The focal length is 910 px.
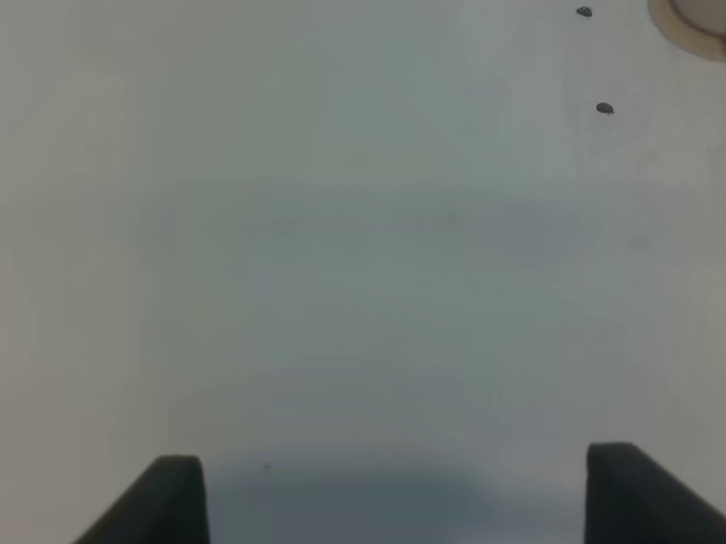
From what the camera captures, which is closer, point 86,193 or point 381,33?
point 86,193

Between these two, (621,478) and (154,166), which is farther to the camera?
(154,166)

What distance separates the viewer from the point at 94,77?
421 millimetres

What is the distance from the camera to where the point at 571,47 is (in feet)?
1.45

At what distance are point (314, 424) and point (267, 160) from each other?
4.88 inches

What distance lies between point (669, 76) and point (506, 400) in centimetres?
18.9

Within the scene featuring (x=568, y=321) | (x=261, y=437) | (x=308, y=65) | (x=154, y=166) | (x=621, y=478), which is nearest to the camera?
(x=621, y=478)

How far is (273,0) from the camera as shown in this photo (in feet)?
1.48

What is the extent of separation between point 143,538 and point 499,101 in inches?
13.92

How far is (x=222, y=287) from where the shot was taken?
368 millimetres

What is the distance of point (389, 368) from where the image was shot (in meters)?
0.35

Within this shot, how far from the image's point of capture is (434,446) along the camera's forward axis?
0.34 m

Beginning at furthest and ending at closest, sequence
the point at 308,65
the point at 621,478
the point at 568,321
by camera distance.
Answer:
the point at 308,65 > the point at 568,321 > the point at 621,478

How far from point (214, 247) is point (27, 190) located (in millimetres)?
84

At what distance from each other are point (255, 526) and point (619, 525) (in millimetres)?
231

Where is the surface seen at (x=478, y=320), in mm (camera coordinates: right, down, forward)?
(46, 19, 365)

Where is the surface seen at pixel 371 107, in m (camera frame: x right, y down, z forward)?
(0.004, -0.076, 0.418)

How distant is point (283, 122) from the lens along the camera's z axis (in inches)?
16.21

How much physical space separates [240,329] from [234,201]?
6.1cm

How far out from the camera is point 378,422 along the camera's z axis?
341 millimetres

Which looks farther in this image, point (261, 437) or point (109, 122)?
point (109, 122)

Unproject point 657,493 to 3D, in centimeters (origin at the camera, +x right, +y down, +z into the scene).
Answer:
(3.3, 2.5, 10.3)

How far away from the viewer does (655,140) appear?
414 mm
